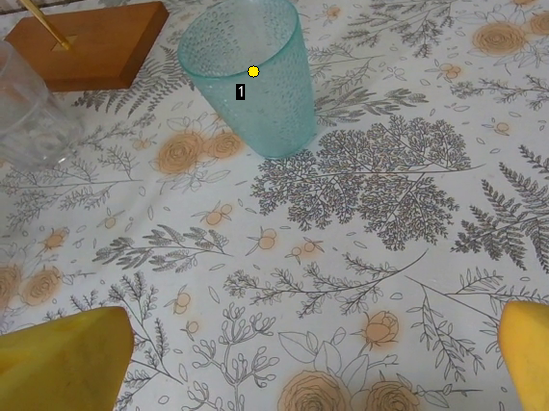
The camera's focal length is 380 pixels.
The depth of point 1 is 201 mm.
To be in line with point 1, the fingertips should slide 31 mm to the left.
